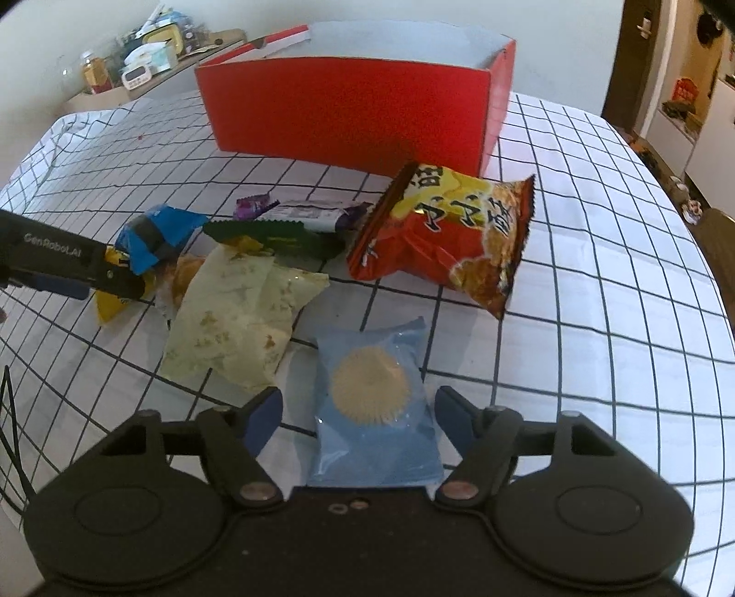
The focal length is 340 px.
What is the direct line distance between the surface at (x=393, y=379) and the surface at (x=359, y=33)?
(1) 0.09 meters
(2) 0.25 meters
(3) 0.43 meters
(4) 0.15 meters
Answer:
(3)
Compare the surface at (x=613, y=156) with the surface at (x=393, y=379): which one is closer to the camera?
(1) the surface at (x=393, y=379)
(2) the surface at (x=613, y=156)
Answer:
(1)
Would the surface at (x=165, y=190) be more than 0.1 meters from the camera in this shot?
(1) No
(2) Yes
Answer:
(2)
